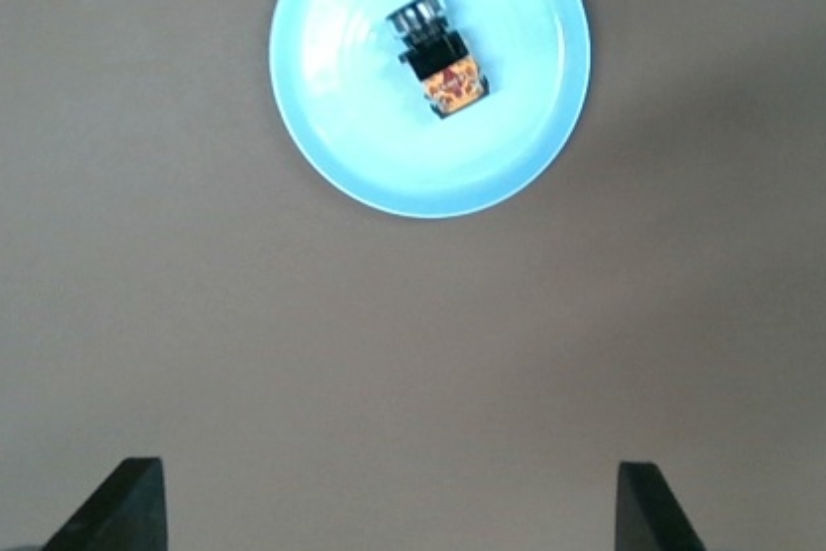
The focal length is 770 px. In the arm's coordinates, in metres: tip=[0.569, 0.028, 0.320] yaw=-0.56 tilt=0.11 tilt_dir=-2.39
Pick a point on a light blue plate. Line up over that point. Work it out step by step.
Light blue plate: pixel (359, 117)
Going straight down, the gripper lands at: (434, 221)
Error right in the image ≈ -0.045 m
Error up in the image ≈ 0.062 m
Image right, in the arm's axes = (cos(yaw), sin(yaw)) = (cos(-0.56), sin(-0.56)) = (0.847, -0.531)
Image up, in the arm's axes = (-sin(yaw), cos(yaw)) = (0.531, 0.847)
Move = error right * image right + error up * image up = -0.045 * (0.847, -0.531) + 0.062 * (0.531, 0.847) = (-0.005, 0.076) m
Target = tip + move = (0.569, 0.028) + (-0.005, 0.076) = (0.564, 0.104) m
Length of the move = sqrt((-0.005)^2 + 0.076^2) = 0.076 m
Lined up before moving (within 0.02 m)? 0.076 >= 0.02, so no
